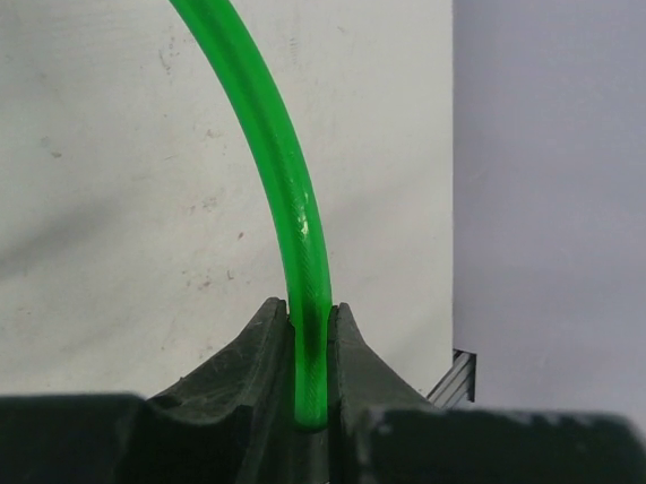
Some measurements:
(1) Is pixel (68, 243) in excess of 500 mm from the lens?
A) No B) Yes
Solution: A
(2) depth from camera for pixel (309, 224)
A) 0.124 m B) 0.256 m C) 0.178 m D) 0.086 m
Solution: A
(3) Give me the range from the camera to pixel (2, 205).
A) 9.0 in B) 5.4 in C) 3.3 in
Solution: A
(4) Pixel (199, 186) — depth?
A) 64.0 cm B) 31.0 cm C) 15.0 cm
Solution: B
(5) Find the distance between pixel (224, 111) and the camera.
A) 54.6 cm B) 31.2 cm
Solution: B
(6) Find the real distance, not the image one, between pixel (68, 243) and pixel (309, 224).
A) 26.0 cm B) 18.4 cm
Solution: B
